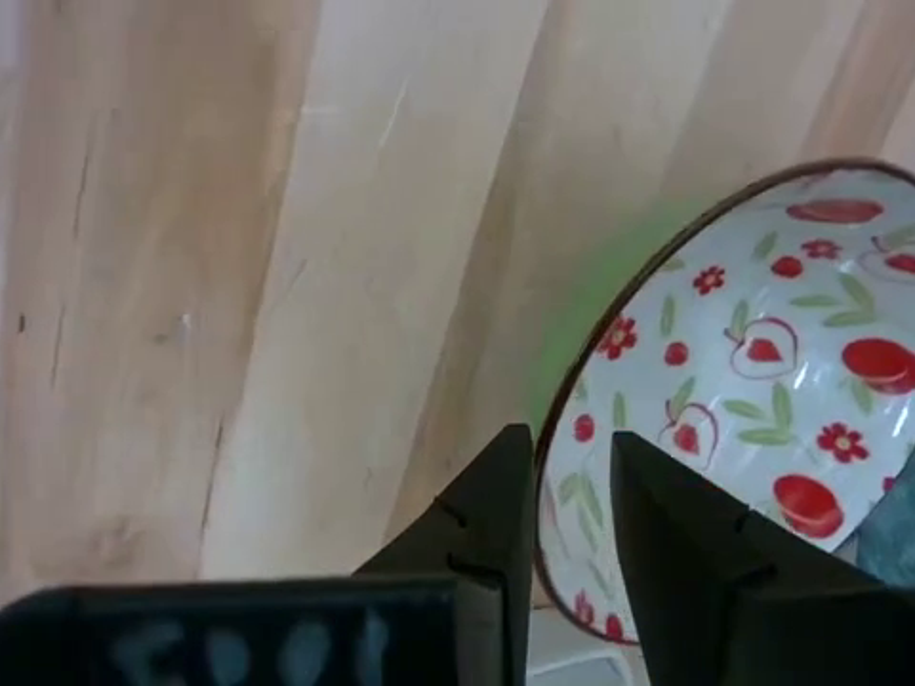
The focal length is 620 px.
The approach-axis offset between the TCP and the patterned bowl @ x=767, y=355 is 6.4 cm.
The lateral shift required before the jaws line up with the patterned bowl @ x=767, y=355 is 5.7 cm right.
